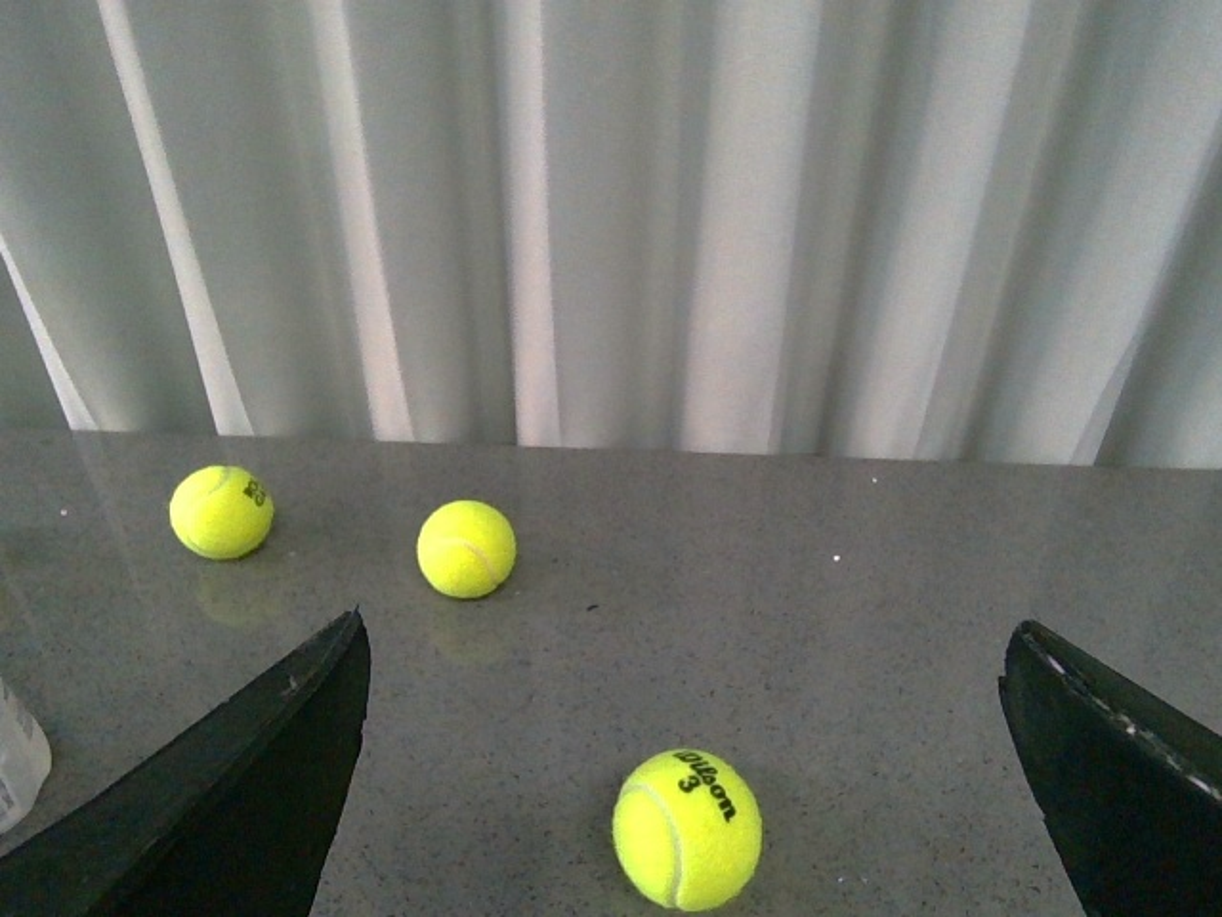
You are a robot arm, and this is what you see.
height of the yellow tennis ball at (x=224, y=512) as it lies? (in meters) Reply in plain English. Its top is 0.063 meters up.
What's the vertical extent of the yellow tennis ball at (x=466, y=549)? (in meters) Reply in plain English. I'd say 0.058 meters.
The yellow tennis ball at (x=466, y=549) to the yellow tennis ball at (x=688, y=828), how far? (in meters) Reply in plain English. approx 0.247 meters
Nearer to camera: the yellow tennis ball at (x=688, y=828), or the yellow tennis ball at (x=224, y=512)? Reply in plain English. The yellow tennis ball at (x=688, y=828) is in front.
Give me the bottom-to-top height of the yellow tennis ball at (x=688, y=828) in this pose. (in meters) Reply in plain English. Its top is 0.060 meters up.
